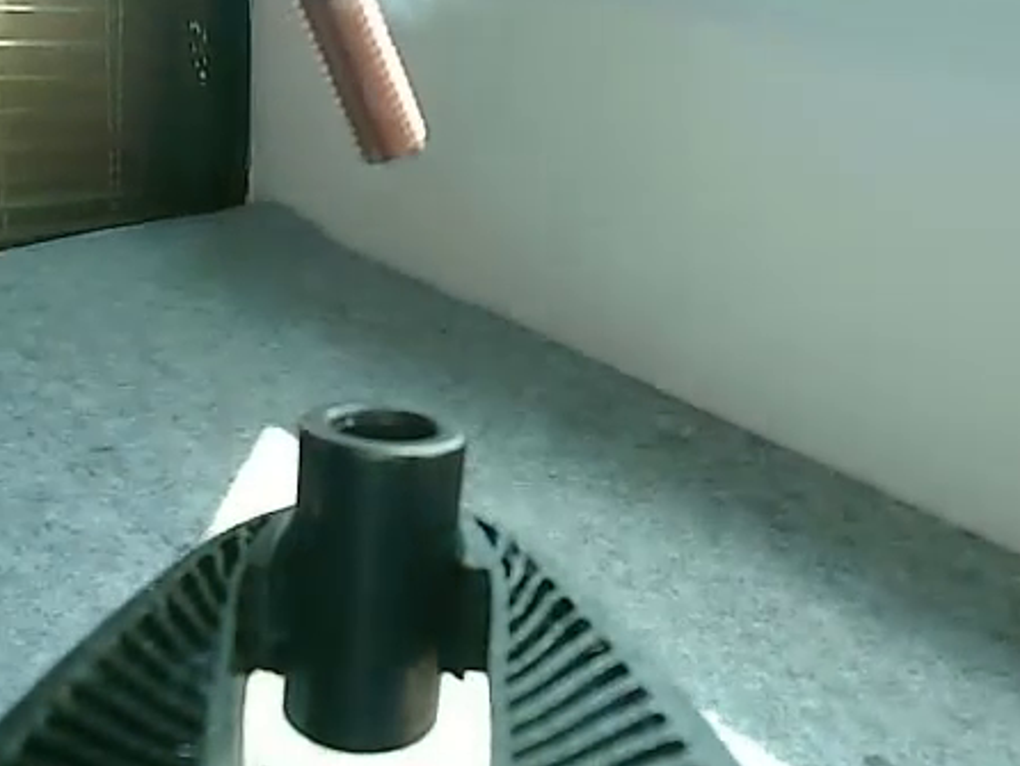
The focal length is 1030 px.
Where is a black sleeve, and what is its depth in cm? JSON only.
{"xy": [367, 570], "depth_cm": 10.9}
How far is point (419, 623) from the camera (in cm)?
11.2
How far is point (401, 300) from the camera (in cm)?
69.4
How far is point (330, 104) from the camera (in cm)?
75.3
